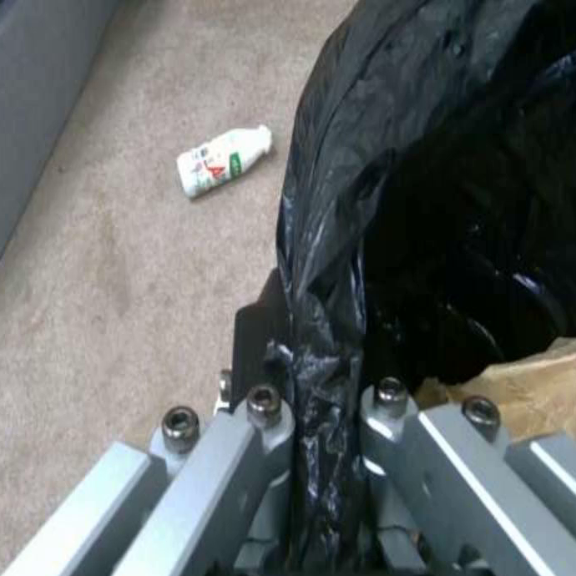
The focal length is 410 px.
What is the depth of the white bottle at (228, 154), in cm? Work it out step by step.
Actual size: about 14.6 cm
Opposite edges: (181, 178), (271, 134)
Size in pixels = sqrt((271 - 181)^2 + (178 - 134)^2) = 100 px
Depth = focal length * actual size / size in pixels = 410 * 14.6 / 100 = 59.9 cm
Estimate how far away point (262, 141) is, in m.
0.62
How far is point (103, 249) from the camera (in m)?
0.62
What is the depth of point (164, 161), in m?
0.68
